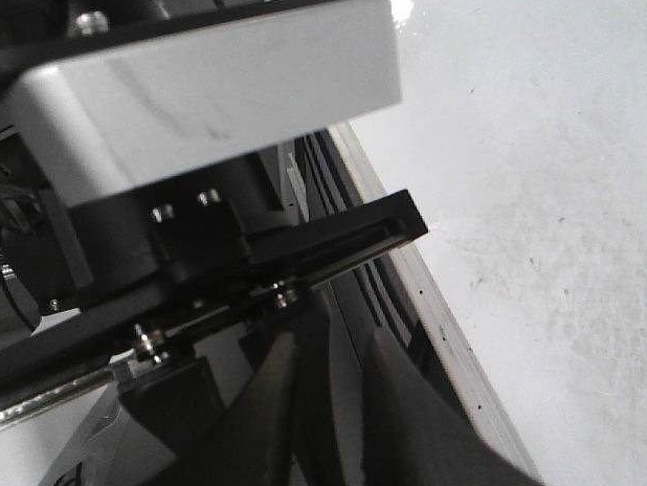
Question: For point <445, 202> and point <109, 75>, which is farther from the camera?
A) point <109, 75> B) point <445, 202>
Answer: B)

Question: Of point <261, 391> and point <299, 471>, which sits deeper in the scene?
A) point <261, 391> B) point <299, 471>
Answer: B)

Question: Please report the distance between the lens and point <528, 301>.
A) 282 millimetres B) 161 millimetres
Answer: A)

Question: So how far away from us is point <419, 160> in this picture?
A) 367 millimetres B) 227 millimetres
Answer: A)

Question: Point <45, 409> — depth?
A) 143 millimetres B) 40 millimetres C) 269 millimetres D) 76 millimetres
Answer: A)

